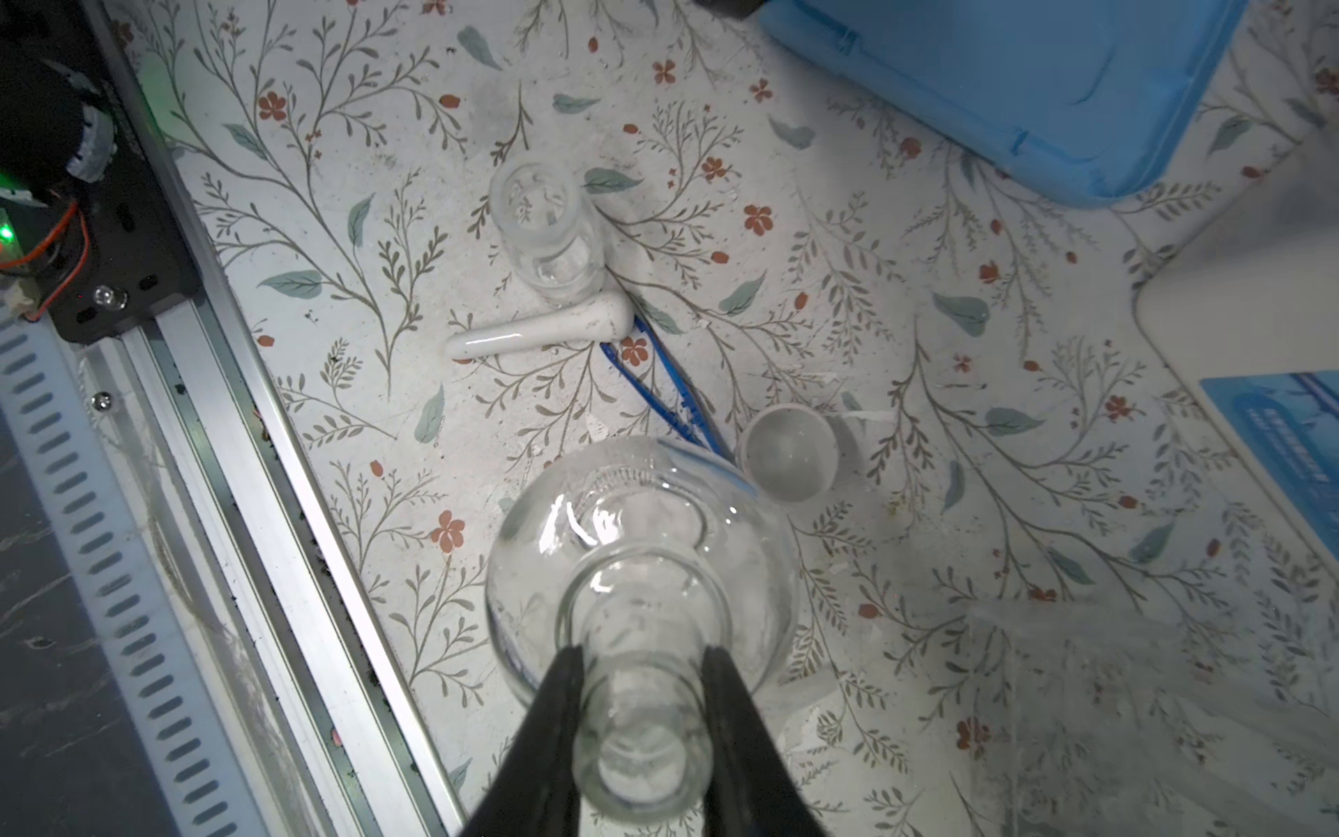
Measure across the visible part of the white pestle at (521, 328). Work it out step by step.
True size ~ 9.4 cm
Endpoints: (449, 338), (633, 313)
Size in the image = sqrt((633 - 449)**2 + (338 - 313)**2) = 186 px
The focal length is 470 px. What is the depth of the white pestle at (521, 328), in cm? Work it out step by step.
Distance = focal length * true size / size in the image = 470 * 9.4 / 186 = 23.8 cm
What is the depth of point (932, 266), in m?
0.257
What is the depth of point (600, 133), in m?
0.259
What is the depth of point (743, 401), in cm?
25.2
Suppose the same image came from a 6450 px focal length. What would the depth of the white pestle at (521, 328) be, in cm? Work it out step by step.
Distance = focal length * true size / size in the image = 6450 * 9.4 / 186 = 326.0 cm
